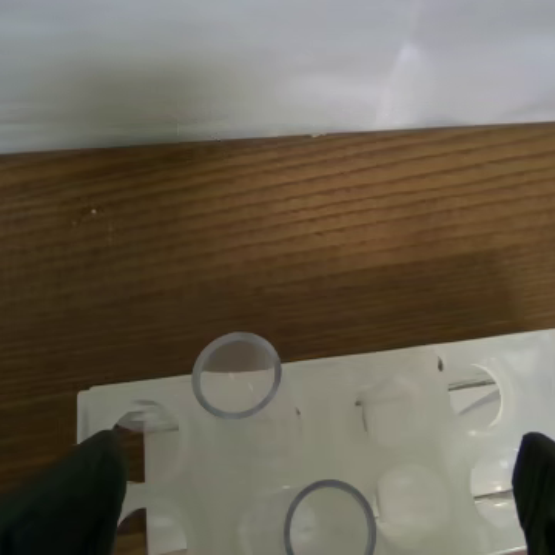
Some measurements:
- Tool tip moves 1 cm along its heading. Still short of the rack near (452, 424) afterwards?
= yes
